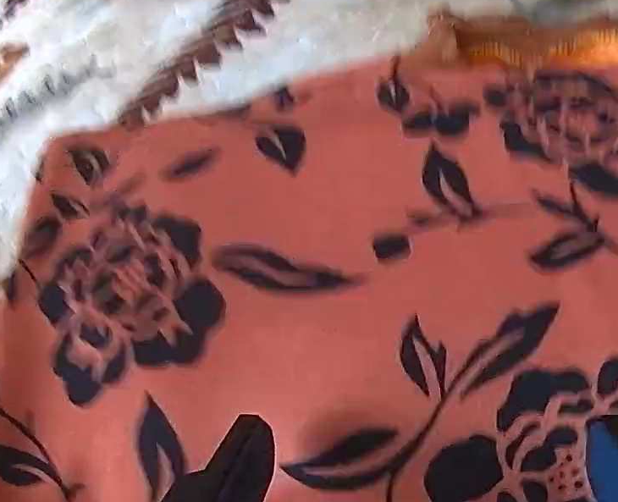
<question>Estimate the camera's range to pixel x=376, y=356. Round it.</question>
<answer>Somewhere near 13 cm.</answer>
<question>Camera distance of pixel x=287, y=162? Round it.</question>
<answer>18 cm or so.</answer>
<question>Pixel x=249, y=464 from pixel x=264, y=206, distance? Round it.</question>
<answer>Looks like 10 cm.</answer>
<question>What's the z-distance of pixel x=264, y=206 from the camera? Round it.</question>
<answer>Maybe 17 cm.</answer>
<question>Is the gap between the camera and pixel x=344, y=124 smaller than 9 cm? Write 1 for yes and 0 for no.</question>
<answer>0</answer>
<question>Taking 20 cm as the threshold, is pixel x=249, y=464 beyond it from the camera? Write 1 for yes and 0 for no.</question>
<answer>0</answer>
